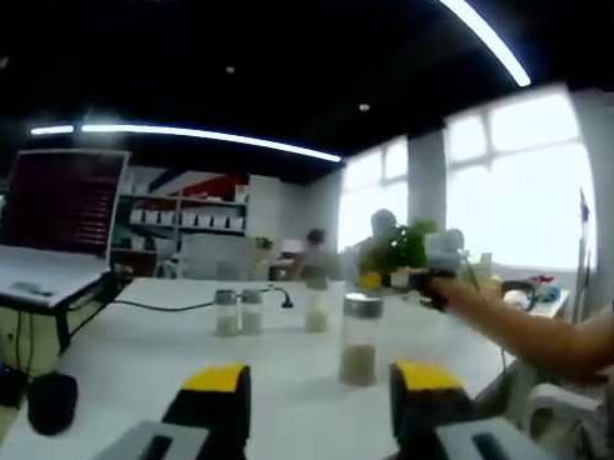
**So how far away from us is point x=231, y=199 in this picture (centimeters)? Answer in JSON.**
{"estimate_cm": 529.7}

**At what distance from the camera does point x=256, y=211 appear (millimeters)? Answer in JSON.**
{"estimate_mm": 5452}

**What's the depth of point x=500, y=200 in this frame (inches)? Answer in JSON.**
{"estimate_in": 83.0}

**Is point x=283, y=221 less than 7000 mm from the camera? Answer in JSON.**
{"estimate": true}

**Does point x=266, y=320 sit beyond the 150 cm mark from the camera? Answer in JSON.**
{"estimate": false}

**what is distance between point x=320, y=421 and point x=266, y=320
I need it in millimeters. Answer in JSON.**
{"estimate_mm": 415}

